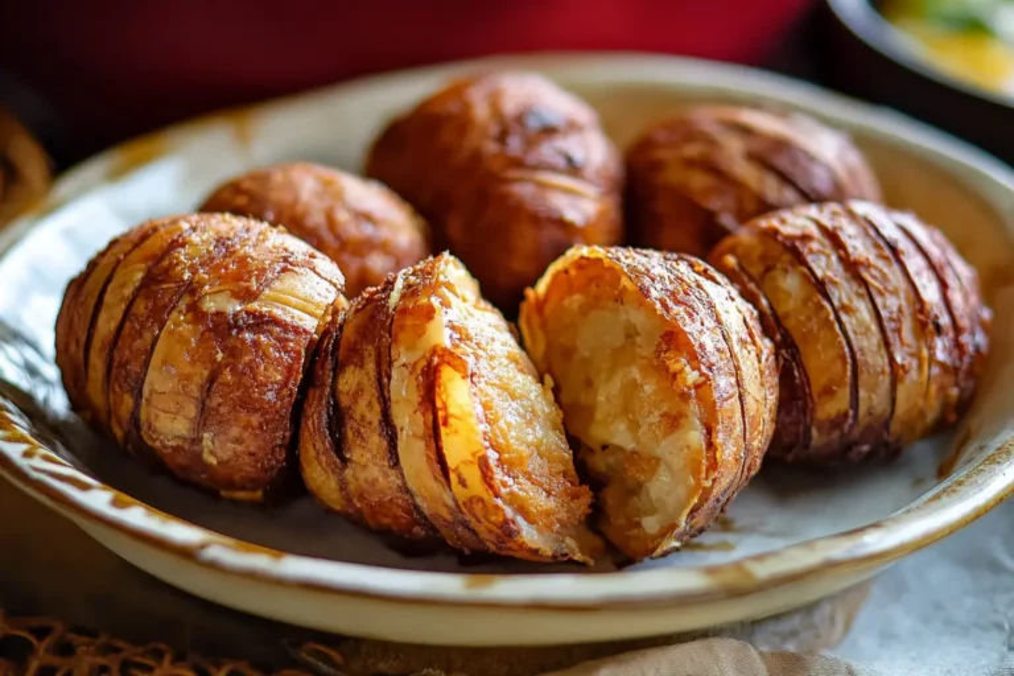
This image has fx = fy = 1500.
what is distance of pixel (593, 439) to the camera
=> 0.258 m
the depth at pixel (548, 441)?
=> 0.253 m
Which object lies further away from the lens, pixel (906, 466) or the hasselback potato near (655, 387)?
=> pixel (906, 466)
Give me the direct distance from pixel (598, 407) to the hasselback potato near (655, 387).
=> 0.013 m
